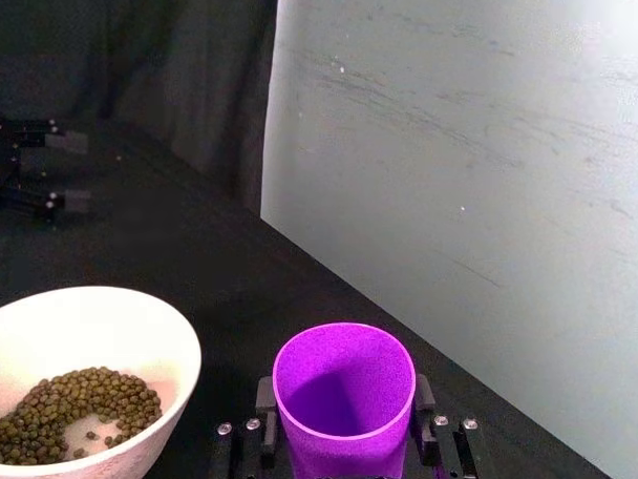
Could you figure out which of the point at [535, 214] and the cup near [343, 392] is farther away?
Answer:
the point at [535, 214]
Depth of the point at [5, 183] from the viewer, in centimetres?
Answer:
31.4 cm
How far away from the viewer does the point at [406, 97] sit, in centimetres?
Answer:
70.0 cm
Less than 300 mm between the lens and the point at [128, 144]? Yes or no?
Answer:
no
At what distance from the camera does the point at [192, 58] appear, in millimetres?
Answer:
819 mm
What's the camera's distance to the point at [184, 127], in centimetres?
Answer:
87.4 cm
